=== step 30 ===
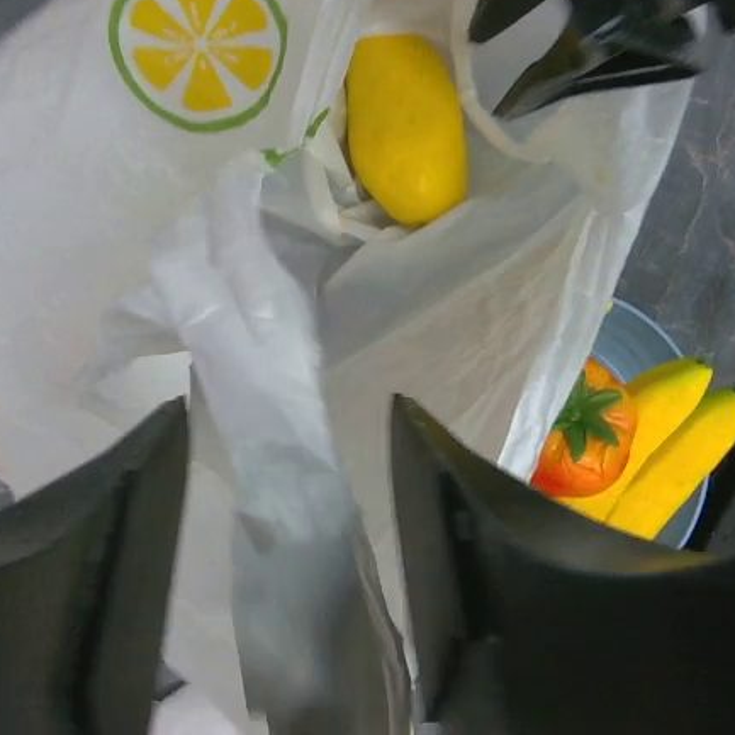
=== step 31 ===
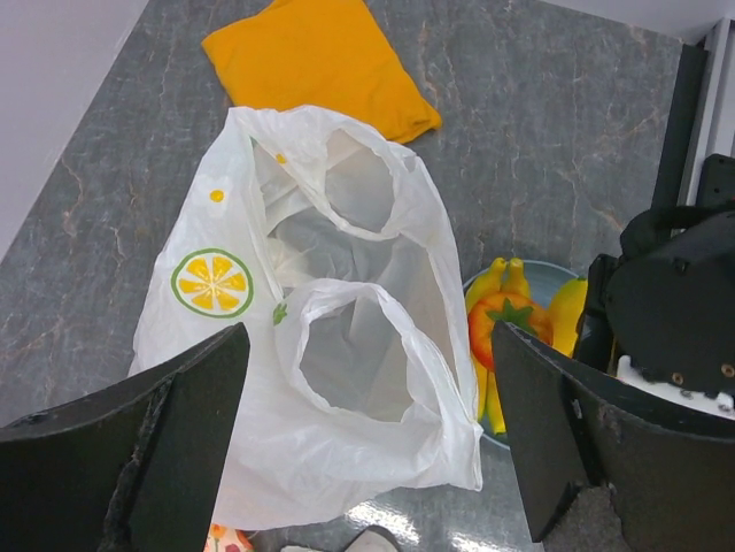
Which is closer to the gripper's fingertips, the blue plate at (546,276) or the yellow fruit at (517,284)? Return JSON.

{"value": "yellow fruit"}

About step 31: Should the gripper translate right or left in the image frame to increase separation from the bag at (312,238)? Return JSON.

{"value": "right"}

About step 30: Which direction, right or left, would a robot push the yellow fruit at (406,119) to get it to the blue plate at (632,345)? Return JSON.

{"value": "right"}

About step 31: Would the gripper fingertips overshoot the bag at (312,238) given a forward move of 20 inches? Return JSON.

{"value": true}

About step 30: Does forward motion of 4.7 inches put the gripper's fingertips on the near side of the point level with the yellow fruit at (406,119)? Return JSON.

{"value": true}

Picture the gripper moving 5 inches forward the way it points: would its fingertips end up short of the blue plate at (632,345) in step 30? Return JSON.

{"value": true}

